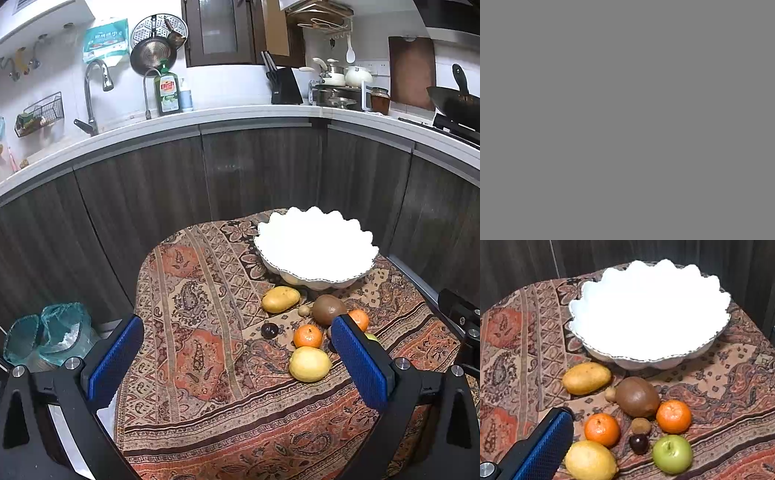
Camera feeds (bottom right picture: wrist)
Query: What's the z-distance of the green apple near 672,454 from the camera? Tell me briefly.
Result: Looks like 12.4 inches.
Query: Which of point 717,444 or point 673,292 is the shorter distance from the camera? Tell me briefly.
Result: Looks like point 717,444.
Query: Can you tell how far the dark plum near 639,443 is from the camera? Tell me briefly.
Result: Estimated at 13.8 inches.
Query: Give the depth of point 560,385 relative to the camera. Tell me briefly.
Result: Roughly 18.0 inches from the viewpoint.
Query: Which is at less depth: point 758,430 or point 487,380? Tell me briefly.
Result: That would be point 758,430.
